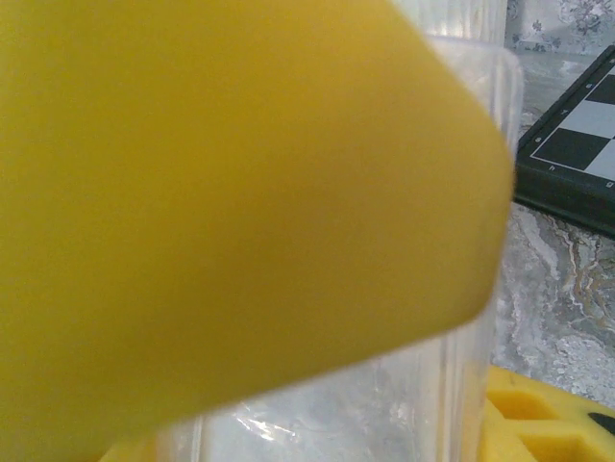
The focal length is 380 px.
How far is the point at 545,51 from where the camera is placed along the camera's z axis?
0.463 m

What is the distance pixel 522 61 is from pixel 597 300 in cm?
33.2

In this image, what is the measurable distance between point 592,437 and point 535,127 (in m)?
0.338

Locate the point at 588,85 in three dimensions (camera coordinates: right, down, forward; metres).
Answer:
(0.253, -0.132, 0.336)

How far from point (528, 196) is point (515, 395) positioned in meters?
0.304

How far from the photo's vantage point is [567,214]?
11.86 inches

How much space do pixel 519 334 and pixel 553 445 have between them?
243 millimetres

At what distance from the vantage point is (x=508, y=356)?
259mm

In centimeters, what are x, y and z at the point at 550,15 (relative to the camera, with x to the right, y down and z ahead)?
(29.1, -26.0, 44.9)

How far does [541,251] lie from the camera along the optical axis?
29.8 centimetres

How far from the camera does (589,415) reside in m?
0.061

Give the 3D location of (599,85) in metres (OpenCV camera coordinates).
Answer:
(0.258, -0.130, 0.331)

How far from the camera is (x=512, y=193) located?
0.331m

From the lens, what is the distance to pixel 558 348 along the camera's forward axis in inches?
9.88

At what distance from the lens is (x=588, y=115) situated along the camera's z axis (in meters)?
0.314

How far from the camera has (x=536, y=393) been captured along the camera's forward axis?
68 mm
